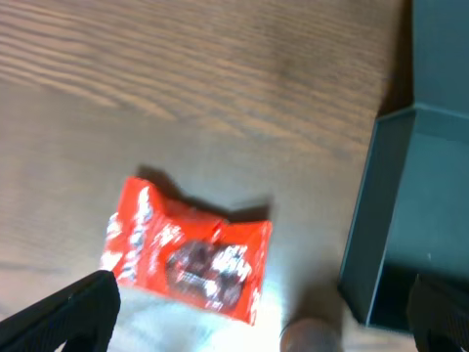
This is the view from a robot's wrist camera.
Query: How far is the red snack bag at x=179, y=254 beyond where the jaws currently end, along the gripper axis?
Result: About 16.2 cm along the axis.
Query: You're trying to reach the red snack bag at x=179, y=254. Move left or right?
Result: Left, I think.
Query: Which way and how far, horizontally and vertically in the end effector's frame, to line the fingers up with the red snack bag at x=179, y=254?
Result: It's 7.6 cm to the left and 12.4 cm down in the gripper's frame.
